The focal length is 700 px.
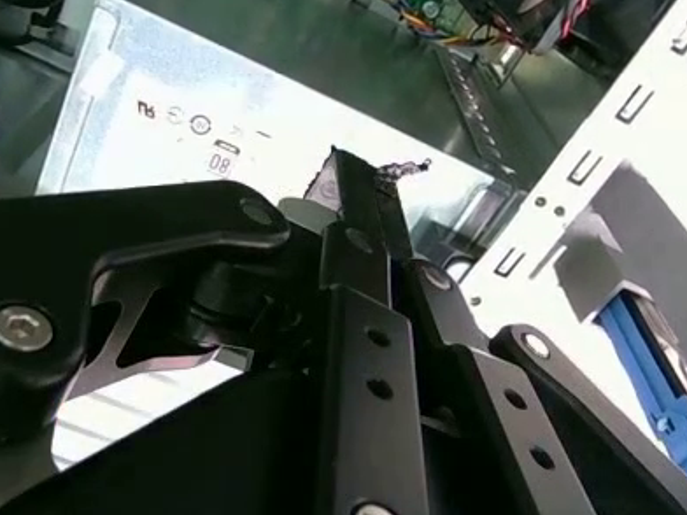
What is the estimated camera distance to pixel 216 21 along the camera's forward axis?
214 millimetres

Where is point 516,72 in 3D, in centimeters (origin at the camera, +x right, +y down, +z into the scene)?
(7.3, -7.9, 29.7)

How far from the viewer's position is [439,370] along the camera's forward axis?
0.343ft

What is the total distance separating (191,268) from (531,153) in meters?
0.174

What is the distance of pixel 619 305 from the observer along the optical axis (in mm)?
389

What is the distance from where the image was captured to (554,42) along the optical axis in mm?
199

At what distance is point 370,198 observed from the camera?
0.145 meters

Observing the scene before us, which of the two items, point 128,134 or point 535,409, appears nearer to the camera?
point 535,409

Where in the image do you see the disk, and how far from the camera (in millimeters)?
[673,409], 327 millimeters

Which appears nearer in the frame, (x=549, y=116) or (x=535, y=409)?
(x=535, y=409)

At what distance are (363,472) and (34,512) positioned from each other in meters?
0.031

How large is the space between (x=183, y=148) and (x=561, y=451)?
0.159 metres

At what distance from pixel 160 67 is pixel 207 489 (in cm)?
15.9

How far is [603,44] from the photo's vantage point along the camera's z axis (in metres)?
0.200

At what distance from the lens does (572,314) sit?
0.452 metres

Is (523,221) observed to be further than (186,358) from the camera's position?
Yes

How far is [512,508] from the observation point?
7.7 cm

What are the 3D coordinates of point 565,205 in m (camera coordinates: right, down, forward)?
(0.066, -0.016, 0.211)
